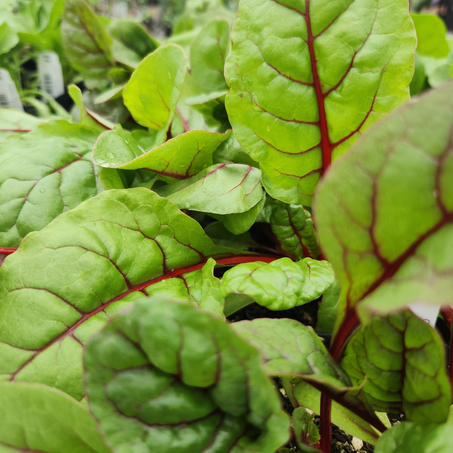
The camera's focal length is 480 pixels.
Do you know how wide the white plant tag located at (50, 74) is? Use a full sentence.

Measured across, the white plant tag located at (50, 74) comes to 1 inch.

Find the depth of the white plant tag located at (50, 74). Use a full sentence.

The estimated depth of the white plant tag located at (50, 74) from the camera is 20 inches.

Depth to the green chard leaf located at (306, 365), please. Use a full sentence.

The camera is separated from the green chard leaf located at (306, 365) by 8 inches.

